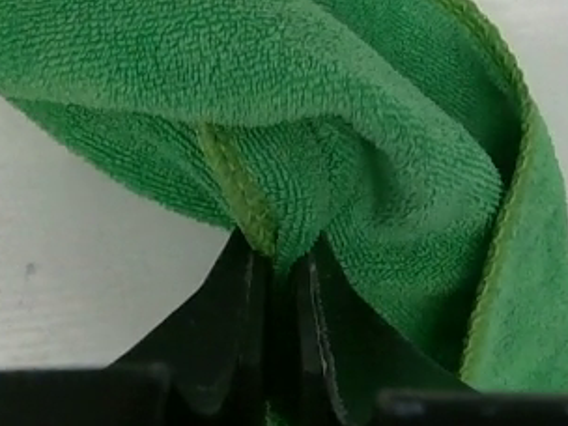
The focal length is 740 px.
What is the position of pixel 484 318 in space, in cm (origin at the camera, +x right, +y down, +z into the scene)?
(4.1, 2.1, 15.2)

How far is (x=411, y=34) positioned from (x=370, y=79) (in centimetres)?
2.5

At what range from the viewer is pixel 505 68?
0.152 metres

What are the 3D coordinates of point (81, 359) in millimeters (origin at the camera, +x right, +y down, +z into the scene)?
(-46, 33, 170)

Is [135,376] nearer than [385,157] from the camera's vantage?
Yes

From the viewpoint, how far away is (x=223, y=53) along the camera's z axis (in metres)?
0.124

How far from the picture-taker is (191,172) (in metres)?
0.144

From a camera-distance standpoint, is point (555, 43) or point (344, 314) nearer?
point (344, 314)

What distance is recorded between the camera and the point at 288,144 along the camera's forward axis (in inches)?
5.43

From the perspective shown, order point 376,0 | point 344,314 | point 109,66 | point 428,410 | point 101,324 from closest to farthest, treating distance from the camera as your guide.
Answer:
point 428,410, point 344,314, point 109,66, point 376,0, point 101,324

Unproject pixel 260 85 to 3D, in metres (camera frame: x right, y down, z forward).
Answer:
(-0.004, -0.022, 0.125)

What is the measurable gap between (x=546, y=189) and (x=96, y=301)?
102mm

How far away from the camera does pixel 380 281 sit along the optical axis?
0.497 feet

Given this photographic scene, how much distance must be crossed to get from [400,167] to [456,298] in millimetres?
34

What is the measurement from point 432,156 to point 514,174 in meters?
0.026

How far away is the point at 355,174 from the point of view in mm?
143

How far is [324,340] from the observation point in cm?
9.0

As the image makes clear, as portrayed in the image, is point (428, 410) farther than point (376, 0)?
No

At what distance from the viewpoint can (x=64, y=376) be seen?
3.5 cm

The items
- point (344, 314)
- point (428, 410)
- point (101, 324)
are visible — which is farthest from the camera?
point (101, 324)

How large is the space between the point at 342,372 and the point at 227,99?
0.062 meters

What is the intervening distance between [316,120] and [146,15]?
1.43 inches

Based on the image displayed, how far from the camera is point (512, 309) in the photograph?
0.156m
